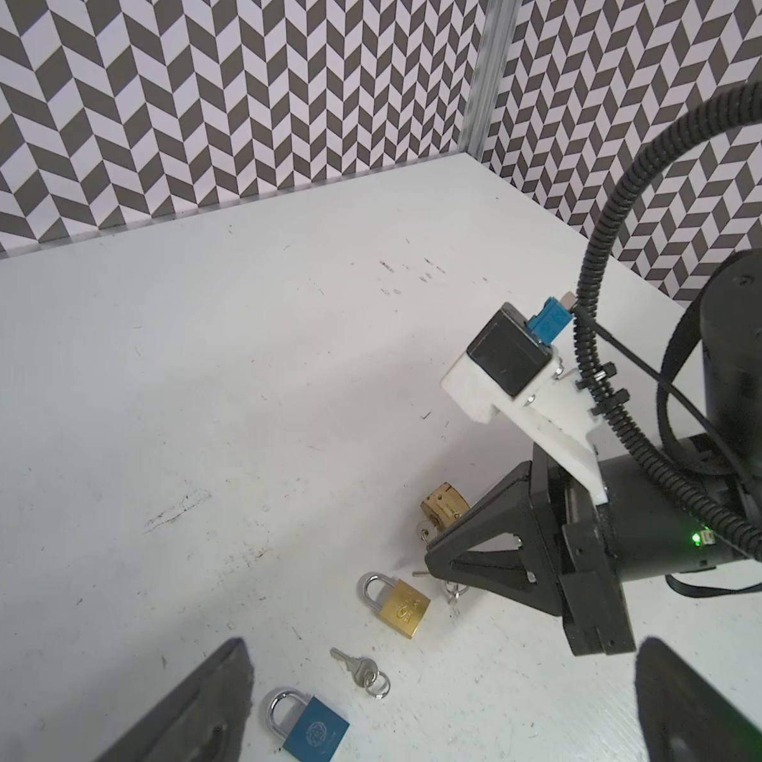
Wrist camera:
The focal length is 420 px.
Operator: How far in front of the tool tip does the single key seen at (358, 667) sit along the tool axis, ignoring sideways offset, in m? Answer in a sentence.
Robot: Counting only the direction the gripper points, the single key seen at (358, 667) is ahead of the jaw tips by 0.100 m.
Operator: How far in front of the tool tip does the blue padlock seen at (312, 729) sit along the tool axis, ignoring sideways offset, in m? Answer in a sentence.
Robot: Counting only the direction the gripper points, the blue padlock seen at (312, 729) is ahead of the jaw tips by 0.069 m.
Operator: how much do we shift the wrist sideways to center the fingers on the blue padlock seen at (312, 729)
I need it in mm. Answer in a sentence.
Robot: To line the gripper up with the blue padlock seen at (312, 729), it needs to move 63 mm to the left.
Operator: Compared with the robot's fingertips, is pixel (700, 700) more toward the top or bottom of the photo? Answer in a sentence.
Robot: Pixel (700, 700) is nearer the bottom of the photo than the robot's fingertips.
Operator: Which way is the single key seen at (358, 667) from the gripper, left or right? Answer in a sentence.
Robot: From the hand's current position, the single key seen at (358, 667) is to the left.
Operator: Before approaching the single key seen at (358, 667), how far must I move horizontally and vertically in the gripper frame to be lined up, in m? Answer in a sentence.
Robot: In the end effector's frame, pointing the fingers straight at the single key seen at (358, 667) calls for a shift of 0.044 m to the left and 0.145 m down.
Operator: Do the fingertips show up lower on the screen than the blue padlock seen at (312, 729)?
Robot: No.
